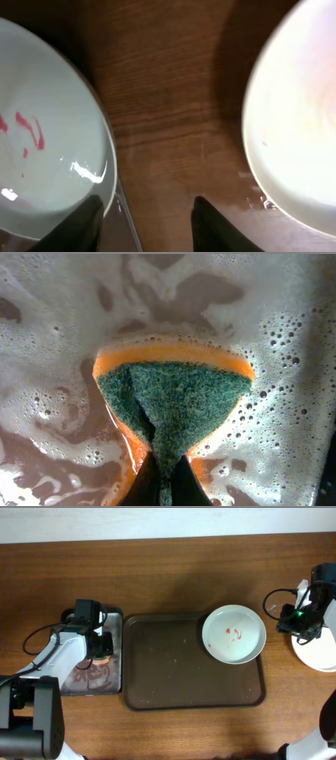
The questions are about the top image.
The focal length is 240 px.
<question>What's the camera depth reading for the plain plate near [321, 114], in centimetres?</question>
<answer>16.2 cm.</answer>
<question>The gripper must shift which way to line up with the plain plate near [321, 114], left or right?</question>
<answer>Right.</answer>
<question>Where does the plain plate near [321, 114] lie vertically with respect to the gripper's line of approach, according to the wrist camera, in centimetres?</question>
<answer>Up by 0.7 cm.</answer>
